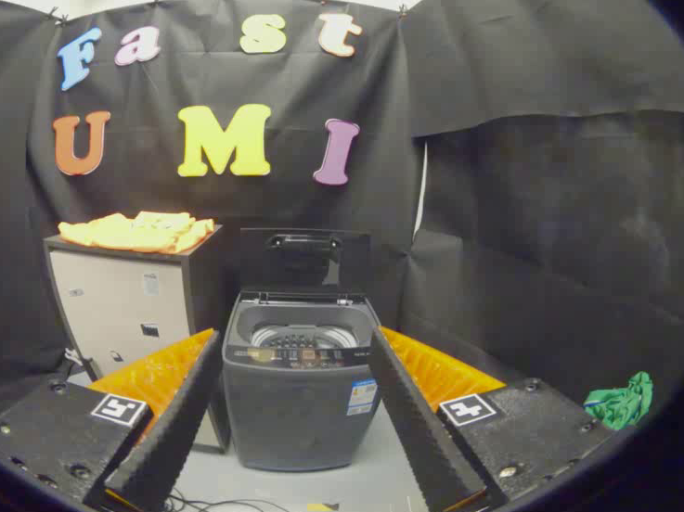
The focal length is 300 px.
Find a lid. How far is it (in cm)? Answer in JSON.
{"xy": [303, 262], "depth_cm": 79.3}
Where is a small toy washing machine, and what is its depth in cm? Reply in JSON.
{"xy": [303, 391], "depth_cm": 49.1}
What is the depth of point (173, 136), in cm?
104.5
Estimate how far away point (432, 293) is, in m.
0.975
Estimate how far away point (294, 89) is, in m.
1.067
